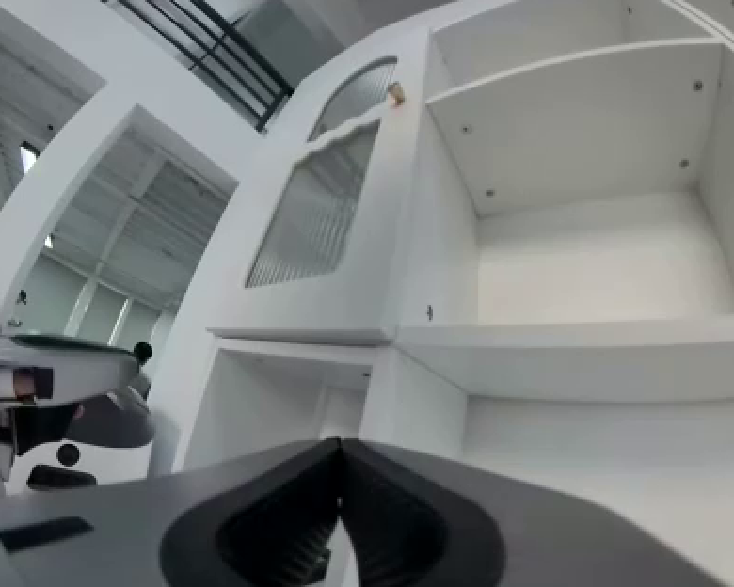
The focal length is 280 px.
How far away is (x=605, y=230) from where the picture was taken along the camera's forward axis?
363 mm

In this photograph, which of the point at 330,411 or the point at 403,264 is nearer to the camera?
the point at 403,264

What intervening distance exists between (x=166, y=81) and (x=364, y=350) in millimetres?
2073

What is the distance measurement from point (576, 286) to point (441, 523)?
0.422m

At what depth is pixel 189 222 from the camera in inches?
98.23

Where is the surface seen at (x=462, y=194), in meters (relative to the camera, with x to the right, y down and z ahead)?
(0.145, -0.150, 0.410)

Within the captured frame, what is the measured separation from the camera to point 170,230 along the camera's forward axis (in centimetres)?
254.4

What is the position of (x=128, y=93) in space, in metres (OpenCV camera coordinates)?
(-1.291, -1.123, 1.063)

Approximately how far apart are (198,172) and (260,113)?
0.891 m

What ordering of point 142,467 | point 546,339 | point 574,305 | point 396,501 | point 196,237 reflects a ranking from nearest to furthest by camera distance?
1. point 396,501
2. point 546,339
3. point 574,305
4. point 142,467
5. point 196,237

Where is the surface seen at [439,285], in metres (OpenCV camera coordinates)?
(0.076, -0.009, 0.292)

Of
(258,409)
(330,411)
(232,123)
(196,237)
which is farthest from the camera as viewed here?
(196,237)

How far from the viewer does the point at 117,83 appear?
39.41 inches

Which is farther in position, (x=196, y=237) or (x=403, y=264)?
(x=196, y=237)

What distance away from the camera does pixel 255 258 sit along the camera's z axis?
37.3 centimetres

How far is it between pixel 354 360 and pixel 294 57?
4177mm

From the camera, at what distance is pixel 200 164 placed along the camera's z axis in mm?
1570

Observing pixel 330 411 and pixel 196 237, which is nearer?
pixel 330 411

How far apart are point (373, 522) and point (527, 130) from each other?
17.37 inches

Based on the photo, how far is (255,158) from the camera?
5.772 ft

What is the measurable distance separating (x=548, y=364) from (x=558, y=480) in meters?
0.225

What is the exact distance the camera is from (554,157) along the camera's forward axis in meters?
0.349

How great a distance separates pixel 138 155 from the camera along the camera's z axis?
63.31 inches
